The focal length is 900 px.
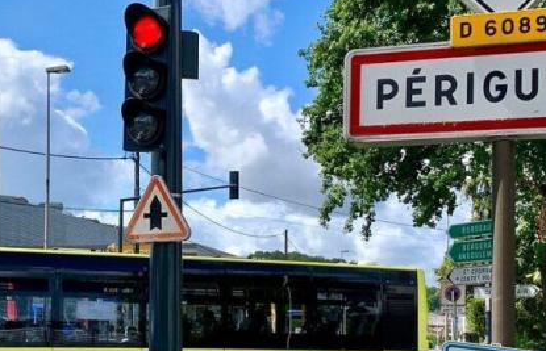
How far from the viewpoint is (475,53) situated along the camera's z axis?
336 cm

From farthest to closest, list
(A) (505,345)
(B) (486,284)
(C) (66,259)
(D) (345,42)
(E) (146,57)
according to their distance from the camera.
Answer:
(D) (345,42) → (B) (486,284) → (C) (66,259) → (E) (146,57) → (A) (505,345)

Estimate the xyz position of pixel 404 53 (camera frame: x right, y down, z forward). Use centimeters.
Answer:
(49, -46, 345)

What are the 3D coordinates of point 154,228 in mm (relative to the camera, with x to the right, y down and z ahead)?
(-892, 396, 6719)

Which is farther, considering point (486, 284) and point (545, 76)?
point (486, 284)

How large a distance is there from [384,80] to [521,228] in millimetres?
17871

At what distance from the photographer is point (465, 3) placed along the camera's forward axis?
11.2ft

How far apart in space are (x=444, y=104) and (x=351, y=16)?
58.9 ft

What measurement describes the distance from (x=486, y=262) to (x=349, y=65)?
1321cm

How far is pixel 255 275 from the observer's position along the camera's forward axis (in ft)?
51.8

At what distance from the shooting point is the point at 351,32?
2024 cm

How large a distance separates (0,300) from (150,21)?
28.4ft

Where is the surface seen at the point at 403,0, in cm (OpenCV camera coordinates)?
(282, -381, 2009)

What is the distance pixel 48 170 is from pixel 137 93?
2857 centimetres

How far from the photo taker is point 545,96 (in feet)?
10.8

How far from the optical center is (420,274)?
55.7 ft

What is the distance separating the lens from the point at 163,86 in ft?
22.2

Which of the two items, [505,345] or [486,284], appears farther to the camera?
[486,284]

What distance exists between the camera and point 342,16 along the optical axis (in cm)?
2095

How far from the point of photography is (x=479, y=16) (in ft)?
11.0

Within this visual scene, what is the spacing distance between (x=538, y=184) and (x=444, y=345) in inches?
692

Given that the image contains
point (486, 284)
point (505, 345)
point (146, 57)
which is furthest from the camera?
point (486, 284)
